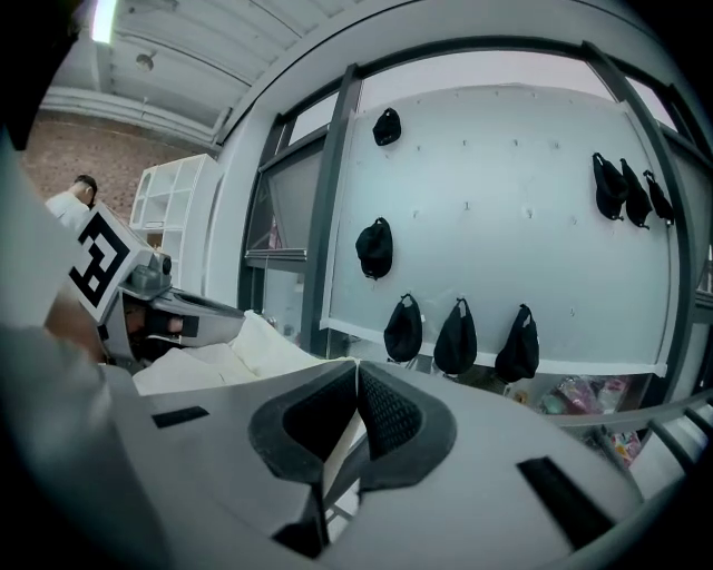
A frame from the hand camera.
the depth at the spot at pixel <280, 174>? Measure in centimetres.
120.6 cm.

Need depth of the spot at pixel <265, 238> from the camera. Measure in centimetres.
132.4 cm.

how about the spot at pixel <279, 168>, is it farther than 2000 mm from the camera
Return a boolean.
False

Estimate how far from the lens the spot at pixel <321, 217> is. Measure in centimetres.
74.7 cm.

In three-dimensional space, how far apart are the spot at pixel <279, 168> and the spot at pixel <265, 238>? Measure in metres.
0.598 m.

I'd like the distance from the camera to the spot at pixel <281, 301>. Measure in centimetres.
127.9 cm.

